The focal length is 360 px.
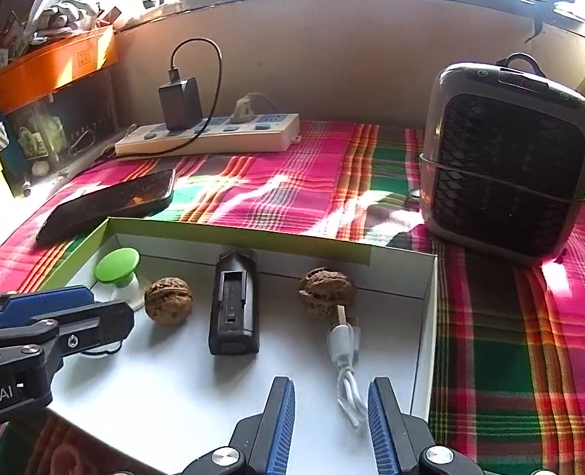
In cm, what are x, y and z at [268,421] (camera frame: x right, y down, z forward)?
(-0.7, 4.9, 8.6)

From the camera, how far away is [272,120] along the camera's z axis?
434 millimetres

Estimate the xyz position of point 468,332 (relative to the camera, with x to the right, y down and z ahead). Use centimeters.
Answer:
(10.2, 5.3, 18.4)

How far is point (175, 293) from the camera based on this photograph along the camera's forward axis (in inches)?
7.87

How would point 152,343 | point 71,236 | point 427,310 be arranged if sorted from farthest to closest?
point 71,236
point 152,343
point 427,310

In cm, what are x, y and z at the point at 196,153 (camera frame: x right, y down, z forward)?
(-12.2, -11.0, 43.7)

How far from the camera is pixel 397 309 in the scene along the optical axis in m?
0.20

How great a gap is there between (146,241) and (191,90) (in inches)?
10.64

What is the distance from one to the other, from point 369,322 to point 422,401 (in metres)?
0.07

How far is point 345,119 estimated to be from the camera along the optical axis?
52.0 centimetres

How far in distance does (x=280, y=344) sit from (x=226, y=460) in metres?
0.12

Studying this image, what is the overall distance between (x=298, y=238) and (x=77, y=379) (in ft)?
0.54

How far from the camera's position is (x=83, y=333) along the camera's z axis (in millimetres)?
124

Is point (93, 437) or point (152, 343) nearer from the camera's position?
point (93, 437)

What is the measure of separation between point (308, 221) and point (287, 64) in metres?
0.34

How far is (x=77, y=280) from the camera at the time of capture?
0.750 feet

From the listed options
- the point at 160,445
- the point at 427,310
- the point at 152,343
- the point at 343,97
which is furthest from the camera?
the point at 343,97

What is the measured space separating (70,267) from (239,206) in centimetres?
14.9

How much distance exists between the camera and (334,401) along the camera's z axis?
0.517 ft

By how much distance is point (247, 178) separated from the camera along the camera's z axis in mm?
362

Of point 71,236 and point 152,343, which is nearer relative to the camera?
point 152,343

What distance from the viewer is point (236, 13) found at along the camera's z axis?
479 millimetres

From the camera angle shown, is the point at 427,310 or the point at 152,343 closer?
the point at 427,310
